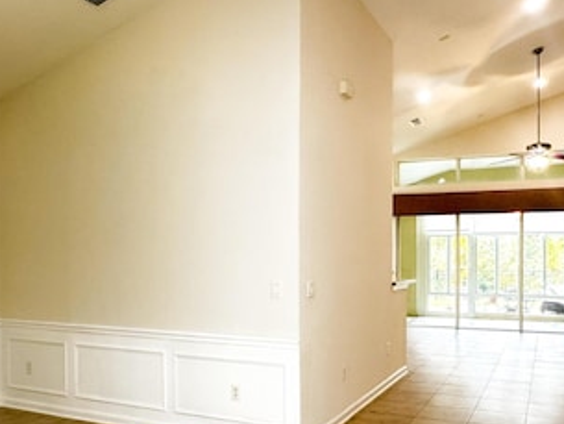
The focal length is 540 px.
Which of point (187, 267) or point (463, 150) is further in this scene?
point (463, 150)

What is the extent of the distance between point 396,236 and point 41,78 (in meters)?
7.73

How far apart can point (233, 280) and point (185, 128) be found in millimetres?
1261

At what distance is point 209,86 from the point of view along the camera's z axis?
4.33 meters

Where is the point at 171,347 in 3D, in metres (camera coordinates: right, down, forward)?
(-0.89, 1.10, 4.37)

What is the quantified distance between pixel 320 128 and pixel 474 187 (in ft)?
22.5

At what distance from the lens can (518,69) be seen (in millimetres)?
7821

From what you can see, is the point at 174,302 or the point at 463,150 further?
the point at 463,150

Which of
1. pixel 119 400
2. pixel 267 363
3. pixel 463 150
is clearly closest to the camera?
pixel 267 363

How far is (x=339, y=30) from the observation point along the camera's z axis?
464cm

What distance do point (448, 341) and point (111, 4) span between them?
6.96 m

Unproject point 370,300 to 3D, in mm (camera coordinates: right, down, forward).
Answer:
(875, 880, 5213)

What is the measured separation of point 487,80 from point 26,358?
6.95m

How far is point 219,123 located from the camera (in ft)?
14.0

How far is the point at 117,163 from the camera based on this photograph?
188 inches

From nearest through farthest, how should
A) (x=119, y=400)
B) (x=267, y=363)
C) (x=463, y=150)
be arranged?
(x=267, y=363) → (x=119, y=400) → (x=463, y=150)

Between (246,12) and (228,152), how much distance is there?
1028 mm

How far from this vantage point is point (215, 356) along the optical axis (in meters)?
4.16

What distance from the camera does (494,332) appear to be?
9.68 meters

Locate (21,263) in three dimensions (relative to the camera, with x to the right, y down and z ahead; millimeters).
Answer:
(-2493, 523, 5366)

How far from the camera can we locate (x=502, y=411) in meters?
4.78

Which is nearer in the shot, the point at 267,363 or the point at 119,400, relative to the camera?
the point at 267,363

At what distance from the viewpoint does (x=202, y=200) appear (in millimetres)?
4293
